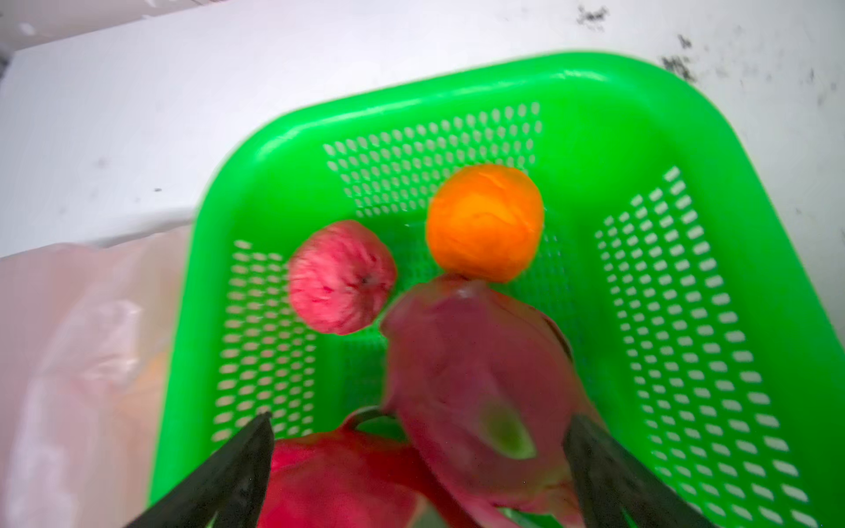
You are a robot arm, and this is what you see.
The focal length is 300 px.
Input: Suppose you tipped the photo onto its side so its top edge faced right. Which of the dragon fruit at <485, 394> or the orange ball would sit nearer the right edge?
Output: The orange ball.
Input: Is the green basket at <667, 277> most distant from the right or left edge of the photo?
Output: Left.
